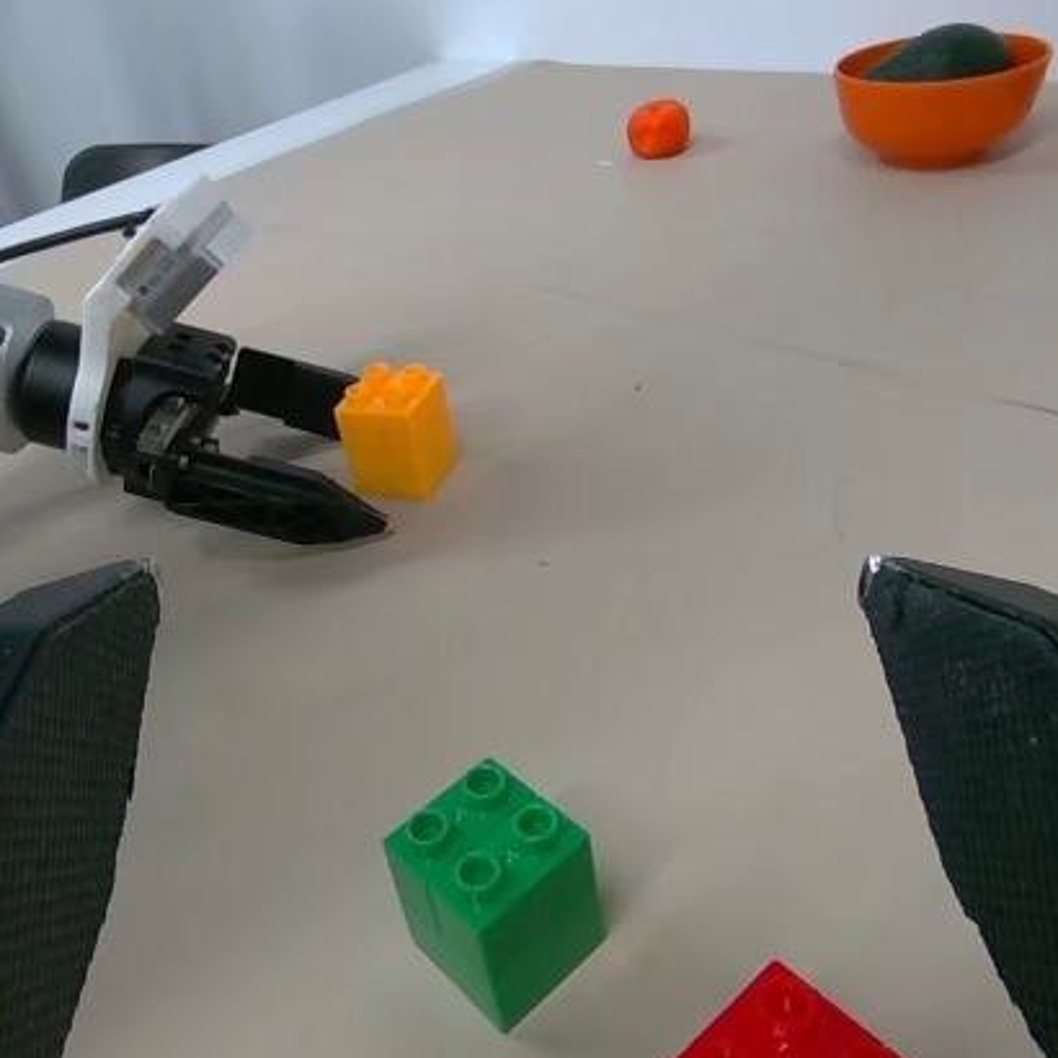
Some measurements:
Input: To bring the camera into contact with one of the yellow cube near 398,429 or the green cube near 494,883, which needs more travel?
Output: the yellow cube
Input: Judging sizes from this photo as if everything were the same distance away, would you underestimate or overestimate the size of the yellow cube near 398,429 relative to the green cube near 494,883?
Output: underestimate
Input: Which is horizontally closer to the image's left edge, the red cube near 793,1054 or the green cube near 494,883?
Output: the green cube
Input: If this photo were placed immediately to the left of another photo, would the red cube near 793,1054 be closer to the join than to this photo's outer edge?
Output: yes
